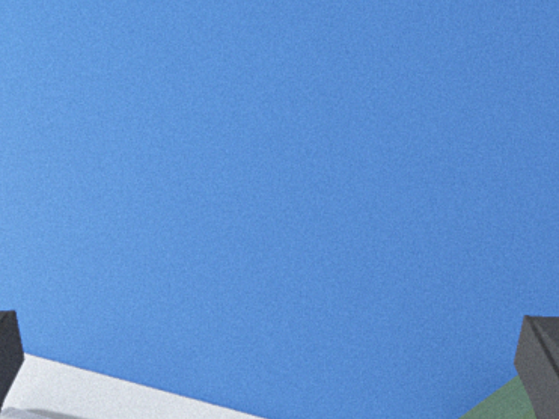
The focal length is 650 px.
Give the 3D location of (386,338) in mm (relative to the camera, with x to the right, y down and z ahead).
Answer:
(53, 63, 326)

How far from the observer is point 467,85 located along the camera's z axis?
1.114 feet

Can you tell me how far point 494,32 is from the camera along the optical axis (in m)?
0.343

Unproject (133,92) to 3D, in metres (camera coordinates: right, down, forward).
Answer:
(-0.078, -0.062, 0.345)

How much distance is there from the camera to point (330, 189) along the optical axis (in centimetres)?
33.6

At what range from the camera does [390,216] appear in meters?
0.333

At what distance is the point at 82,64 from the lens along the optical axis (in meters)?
0.348

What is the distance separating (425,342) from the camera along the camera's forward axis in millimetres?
325

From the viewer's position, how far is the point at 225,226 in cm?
33.5

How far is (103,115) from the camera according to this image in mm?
344

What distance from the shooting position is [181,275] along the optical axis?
1.093 feet
